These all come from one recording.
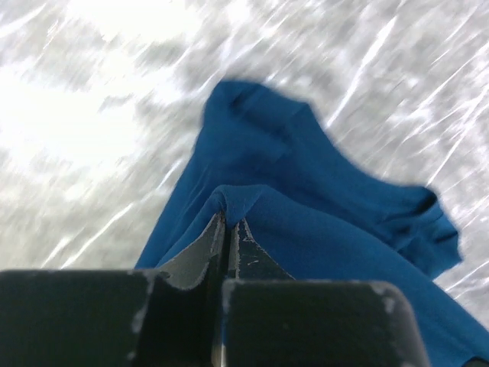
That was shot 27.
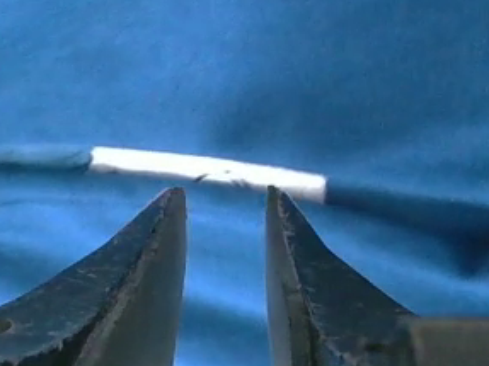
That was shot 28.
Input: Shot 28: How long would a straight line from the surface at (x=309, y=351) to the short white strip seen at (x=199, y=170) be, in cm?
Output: 12
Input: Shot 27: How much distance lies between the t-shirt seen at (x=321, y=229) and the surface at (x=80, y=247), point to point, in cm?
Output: 17
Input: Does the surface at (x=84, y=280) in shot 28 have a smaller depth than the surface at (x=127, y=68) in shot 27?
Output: yes
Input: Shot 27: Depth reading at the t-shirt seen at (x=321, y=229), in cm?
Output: 18
